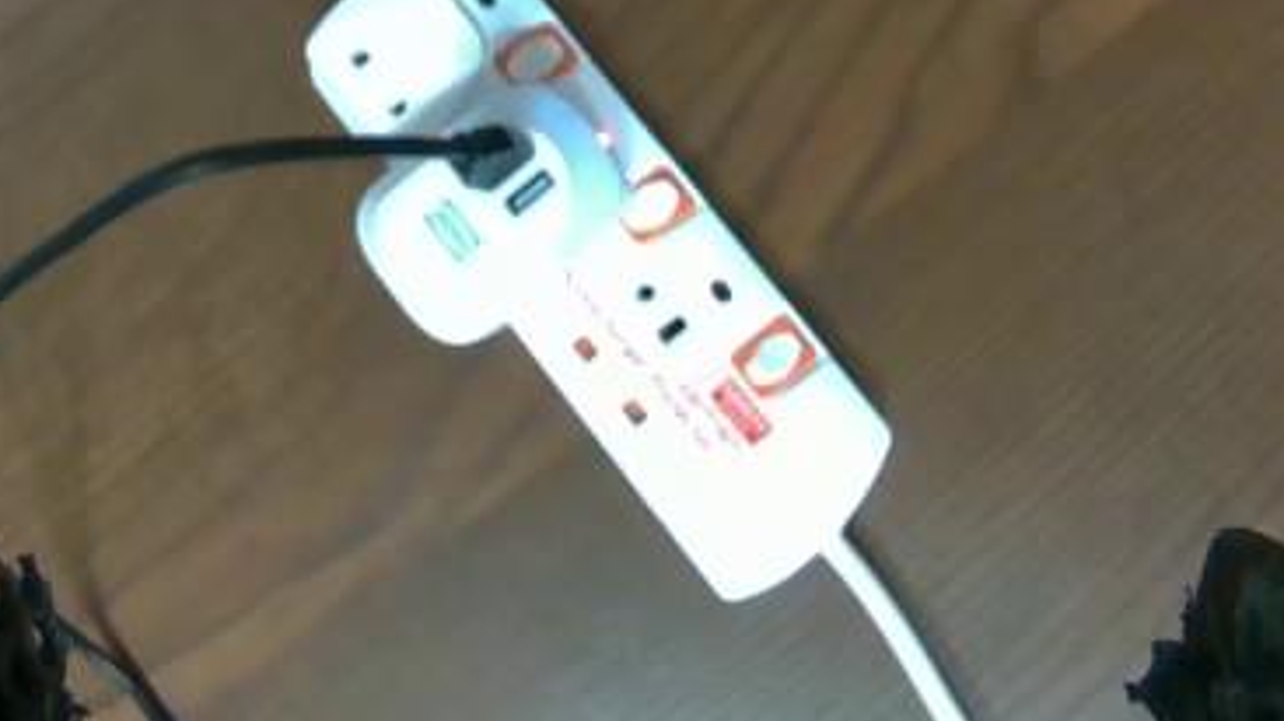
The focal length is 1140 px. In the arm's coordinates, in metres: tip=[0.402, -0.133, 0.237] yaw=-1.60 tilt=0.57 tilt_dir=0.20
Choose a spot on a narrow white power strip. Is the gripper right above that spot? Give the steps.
Narrow white power strip: pixel (572, 246)
Spot straight below the gripper: (697, 480)
Error right in the image ≈ -0.032 m
Error up in the image ≈ 0.062 m
Image right, in the arm's axes = (cos(yaw), sin(yaw)) = (cos(-1.60), sin(-1.60)) = (-0.029, -1.000)
Image up, in the arm's axes = (-sin(yaw), cos(yaw)) = (1.000, -0.029)
Move = error right · image right + error up · image up = -0.032 · (-0.029, -1.000) + 0.062 · (1.000, -0.029) = (0.063, 0.030) m
Goal = tip + move = (0.402, -0.133) + (0.063, 0.030) = (0.465, -0.103) m
Length of the move = √(0.063² + 0.030²) = 0.070 m
Lined up (within 0.02 m)? 0.070 ≥ 0.02, so no
